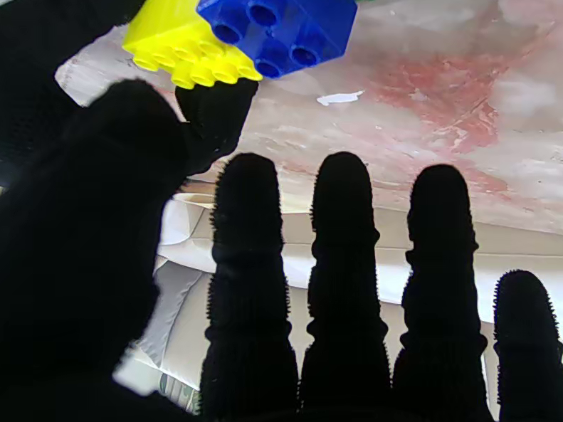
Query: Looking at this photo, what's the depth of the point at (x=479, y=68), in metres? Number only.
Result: 0.165
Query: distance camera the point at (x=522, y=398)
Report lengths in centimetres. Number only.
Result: 10.3
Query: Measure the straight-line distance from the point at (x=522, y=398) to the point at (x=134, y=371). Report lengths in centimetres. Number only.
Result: 81.3
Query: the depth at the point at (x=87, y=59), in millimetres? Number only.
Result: 311
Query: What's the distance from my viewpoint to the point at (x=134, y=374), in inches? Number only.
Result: 31.1
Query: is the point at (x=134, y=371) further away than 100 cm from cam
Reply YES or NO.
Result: NO
